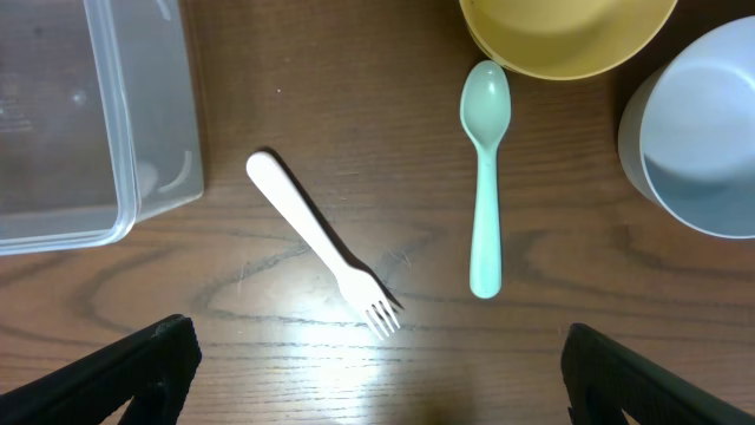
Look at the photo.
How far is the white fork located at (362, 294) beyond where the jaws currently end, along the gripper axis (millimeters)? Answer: 158
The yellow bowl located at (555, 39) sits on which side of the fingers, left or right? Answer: right
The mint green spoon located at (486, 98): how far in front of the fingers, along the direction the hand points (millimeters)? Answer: 186
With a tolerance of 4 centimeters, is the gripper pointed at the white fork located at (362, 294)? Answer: no
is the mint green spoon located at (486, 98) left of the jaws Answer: no
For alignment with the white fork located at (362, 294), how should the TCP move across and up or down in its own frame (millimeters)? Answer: left: 9; down: 101
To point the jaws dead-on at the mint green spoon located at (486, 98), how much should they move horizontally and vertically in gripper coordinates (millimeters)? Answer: right: 72; up: 34
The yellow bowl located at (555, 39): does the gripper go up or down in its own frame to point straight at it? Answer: up
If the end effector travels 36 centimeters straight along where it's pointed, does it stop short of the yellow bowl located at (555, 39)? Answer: no
